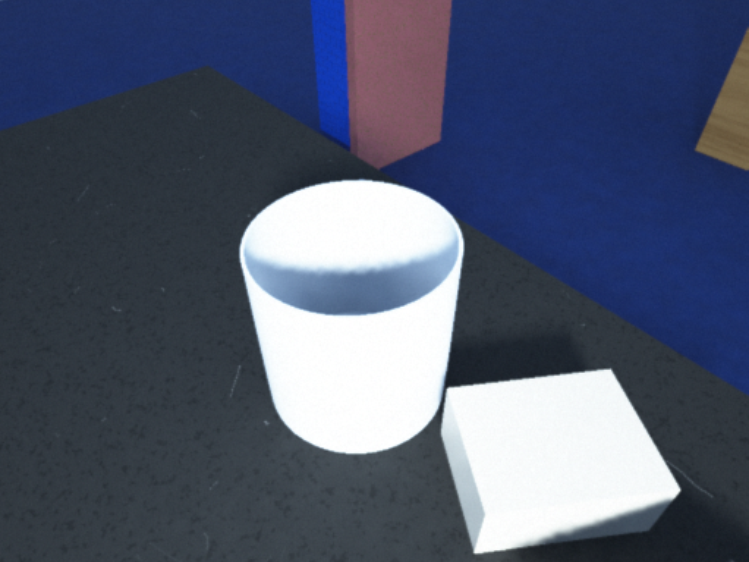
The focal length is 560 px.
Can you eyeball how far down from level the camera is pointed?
~41°

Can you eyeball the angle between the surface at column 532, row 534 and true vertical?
~0°

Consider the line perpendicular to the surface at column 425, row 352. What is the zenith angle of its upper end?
~90°

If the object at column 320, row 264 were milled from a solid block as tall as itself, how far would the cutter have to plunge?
~8.6 cm

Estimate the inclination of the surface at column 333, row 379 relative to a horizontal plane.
~90°

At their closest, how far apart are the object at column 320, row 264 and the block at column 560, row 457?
~0.8 cm

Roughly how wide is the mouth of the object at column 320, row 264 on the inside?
~9.1 cm

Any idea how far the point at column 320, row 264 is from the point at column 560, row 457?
~15.1 cm

